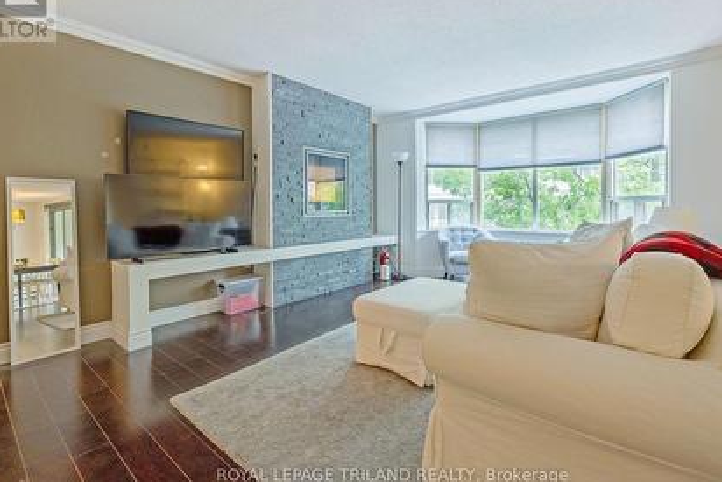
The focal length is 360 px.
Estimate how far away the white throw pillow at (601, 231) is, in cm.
144.5
